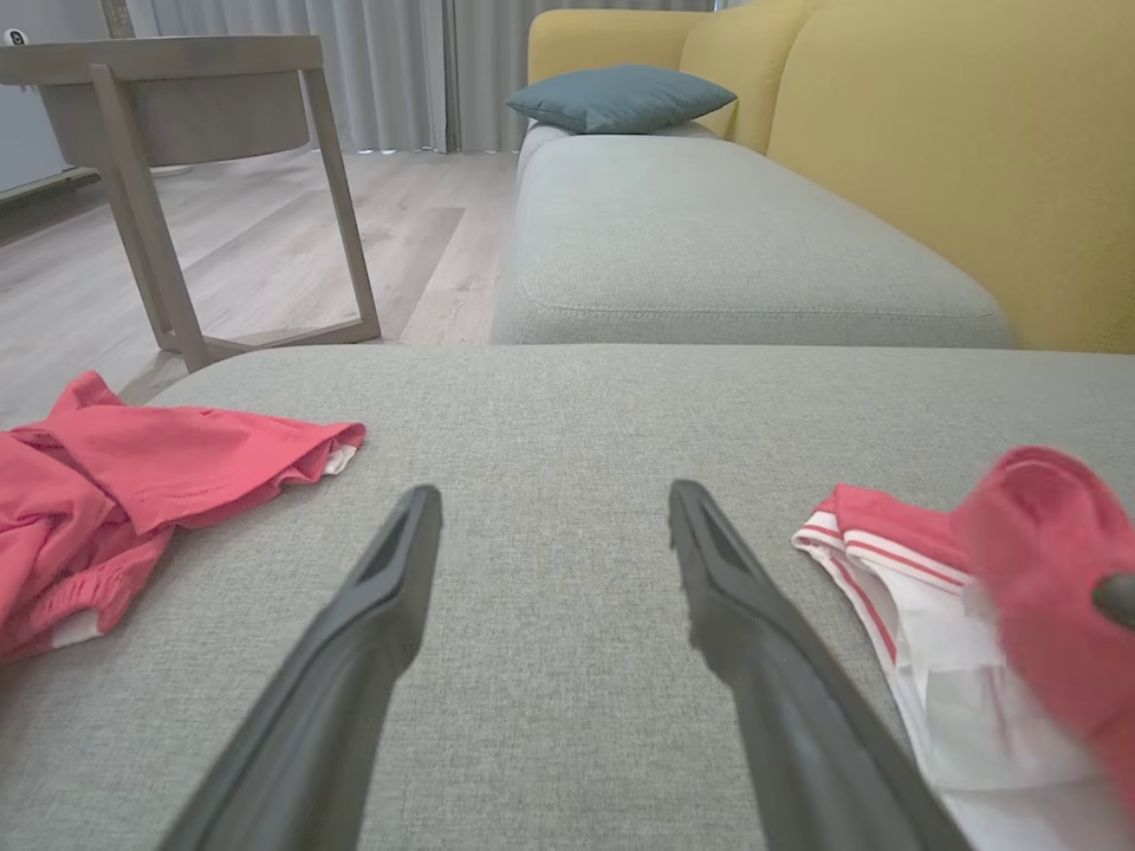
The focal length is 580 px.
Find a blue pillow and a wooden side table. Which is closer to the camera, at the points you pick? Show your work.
Blue pillow: at (618, 97), depth ≈ 151.6 cm
Wooden side table: at (173, 105), depth ≈ 76.1 cm
Compare the depths: 76.1 < 151.6
Closer to the camera: wooden side table
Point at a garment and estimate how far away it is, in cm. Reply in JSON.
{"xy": [1038, 557], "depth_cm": 15.6}
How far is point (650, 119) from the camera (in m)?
1.52
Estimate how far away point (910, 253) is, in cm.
69.2
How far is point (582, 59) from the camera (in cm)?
244.9
